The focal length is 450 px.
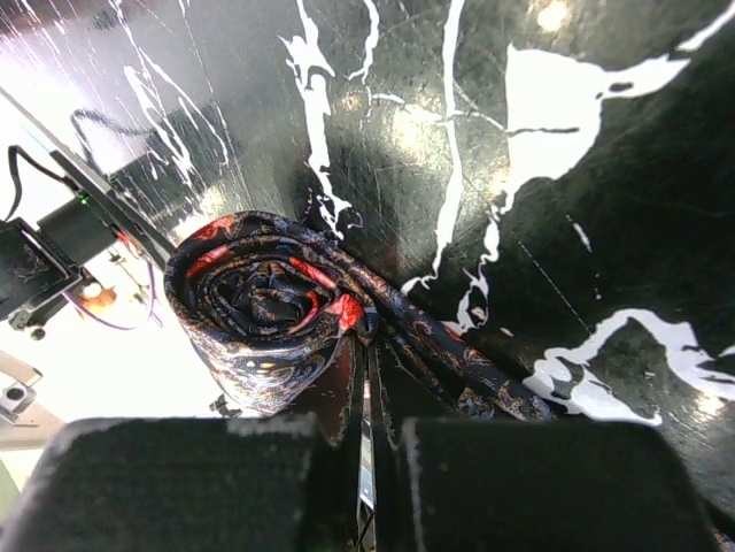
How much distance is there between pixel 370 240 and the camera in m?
0.114

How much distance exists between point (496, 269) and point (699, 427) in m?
0.042

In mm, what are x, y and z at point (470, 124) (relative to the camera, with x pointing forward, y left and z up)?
(66, -15, 23)

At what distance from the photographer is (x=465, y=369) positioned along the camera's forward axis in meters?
0.109

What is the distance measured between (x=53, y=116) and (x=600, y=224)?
1.420ft

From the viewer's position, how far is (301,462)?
1.57 inches

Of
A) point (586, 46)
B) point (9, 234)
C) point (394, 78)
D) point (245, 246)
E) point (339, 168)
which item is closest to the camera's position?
point (586, 46)

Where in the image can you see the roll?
(269, 305)

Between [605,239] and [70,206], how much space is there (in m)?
0.539

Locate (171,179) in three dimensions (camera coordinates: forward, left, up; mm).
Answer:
(221, 99, 50)

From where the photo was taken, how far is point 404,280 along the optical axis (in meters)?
0.115

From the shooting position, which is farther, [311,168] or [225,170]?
[225,170]

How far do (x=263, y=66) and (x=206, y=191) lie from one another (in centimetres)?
10.7

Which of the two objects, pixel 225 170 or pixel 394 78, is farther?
pixel 225 170

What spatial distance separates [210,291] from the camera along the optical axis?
136 millimetres

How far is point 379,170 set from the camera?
91mm

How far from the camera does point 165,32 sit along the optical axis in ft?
0.383

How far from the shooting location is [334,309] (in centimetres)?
12.6
